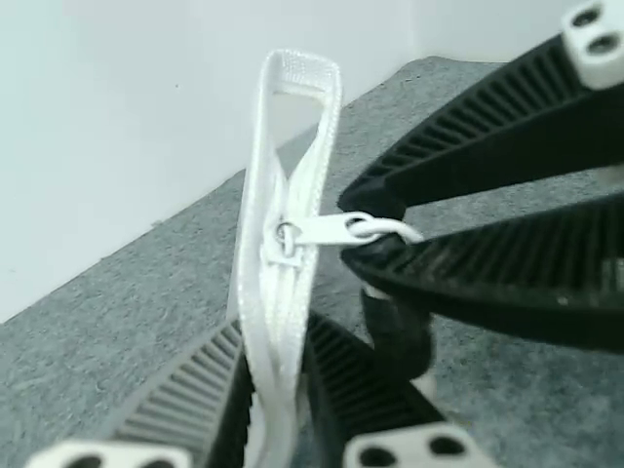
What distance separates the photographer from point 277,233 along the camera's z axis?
113 mm

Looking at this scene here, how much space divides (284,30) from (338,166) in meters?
0.170

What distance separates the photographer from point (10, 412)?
0.313 m

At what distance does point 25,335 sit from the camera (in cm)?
37.2

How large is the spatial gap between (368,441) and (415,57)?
611 mm

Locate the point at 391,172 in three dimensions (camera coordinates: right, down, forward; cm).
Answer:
(2.0, -1.6, 10.9)

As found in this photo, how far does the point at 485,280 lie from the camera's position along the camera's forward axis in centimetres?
8.1

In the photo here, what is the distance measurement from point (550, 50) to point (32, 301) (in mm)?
456

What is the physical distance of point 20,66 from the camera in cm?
35.0

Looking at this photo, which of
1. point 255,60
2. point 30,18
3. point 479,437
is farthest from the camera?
point 255,60

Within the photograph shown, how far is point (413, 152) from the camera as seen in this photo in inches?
4.21

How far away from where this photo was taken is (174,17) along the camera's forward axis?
40.4 centimetres

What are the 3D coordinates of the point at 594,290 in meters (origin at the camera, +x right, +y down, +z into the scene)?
(0.042, 0.008, 0.066)

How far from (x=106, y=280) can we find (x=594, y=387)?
0.369m

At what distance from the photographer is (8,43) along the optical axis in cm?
34.0

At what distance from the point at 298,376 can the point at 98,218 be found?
0.384 m

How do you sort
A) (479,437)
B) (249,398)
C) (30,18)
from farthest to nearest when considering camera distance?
(30,18) > (479,437) > (249,398)

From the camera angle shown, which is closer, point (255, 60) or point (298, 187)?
point (298, 187)

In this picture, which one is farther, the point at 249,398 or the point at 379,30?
the point at 379,30

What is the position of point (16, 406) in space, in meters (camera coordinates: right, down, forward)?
(-0.213, 0.121, 0.316)

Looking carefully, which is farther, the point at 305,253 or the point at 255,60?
the point at 255,60

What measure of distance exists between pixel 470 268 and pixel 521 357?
7.04 inches

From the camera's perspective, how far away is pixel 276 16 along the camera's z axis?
18.21 inches
